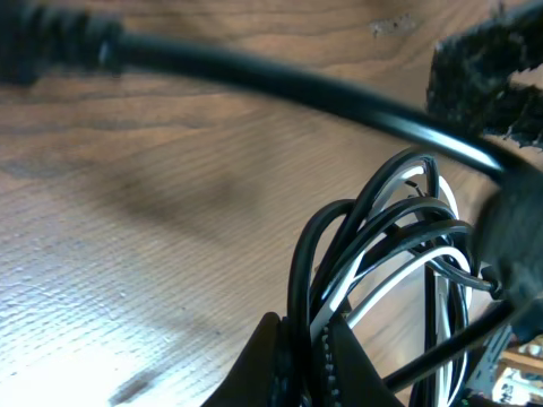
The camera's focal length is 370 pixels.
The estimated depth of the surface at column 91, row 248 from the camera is 20cm.
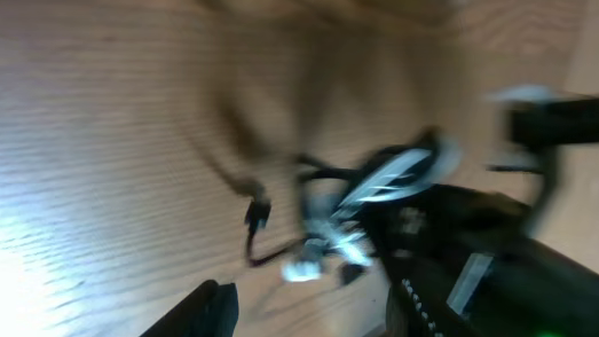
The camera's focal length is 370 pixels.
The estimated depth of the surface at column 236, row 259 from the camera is 28cm.
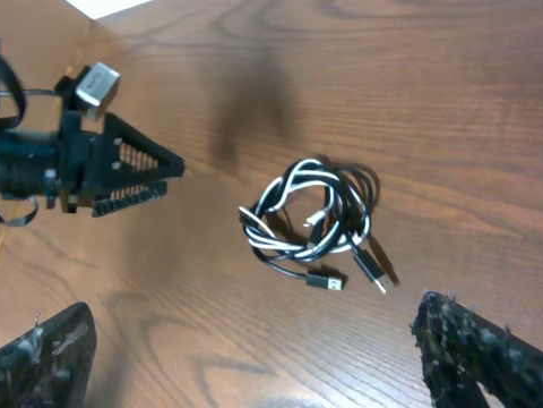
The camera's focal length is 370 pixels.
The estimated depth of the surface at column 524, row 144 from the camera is 30cm.
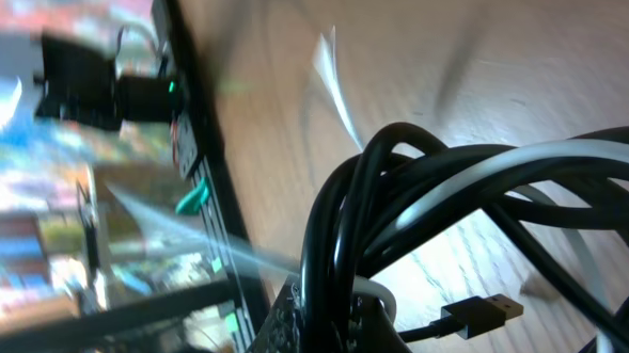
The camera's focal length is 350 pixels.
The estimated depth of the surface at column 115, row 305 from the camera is 32cm.
